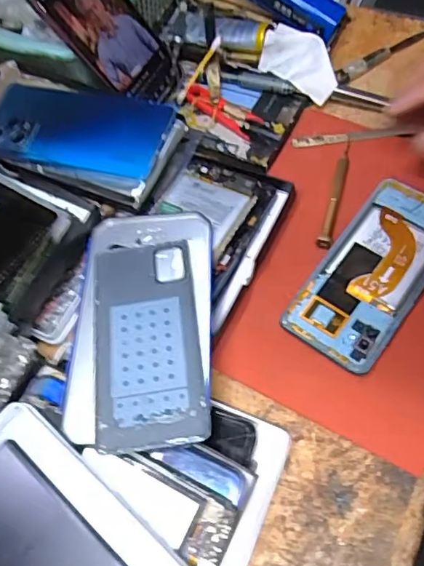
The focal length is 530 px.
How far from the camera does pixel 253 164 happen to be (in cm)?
45.2

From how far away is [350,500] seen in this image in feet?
1.12

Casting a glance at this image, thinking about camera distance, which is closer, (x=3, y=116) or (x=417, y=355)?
(x=417, y=355)

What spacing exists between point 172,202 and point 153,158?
3.8 cm

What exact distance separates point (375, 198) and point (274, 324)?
0.438 feet

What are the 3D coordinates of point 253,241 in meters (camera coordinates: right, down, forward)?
(0.034, -0.033, 0.420)

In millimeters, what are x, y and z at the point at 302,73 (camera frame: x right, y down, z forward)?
(82, -187, 465)

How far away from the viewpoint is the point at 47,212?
367 mm

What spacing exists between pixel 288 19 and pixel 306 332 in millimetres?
309

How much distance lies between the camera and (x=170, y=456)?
332mm

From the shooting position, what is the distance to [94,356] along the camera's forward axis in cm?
36.2

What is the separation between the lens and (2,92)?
1.533ft

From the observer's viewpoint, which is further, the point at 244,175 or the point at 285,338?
the point at 244,175

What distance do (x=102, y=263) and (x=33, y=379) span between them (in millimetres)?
96

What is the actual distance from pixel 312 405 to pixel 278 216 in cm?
15.4

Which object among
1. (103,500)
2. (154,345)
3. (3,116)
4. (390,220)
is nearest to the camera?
(103,500)

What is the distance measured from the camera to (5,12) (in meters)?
0.51

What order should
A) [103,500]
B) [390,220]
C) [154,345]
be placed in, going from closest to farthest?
[103,500] < [154,345] < [390,220]

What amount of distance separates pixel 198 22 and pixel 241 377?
36.3 centimetres

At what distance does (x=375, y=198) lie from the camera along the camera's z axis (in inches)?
16.56

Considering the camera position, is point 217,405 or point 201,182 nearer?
point 217,405

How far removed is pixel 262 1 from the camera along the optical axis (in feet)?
1.65

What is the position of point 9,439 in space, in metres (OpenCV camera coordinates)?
(-0.129, 0.100, 0.345)
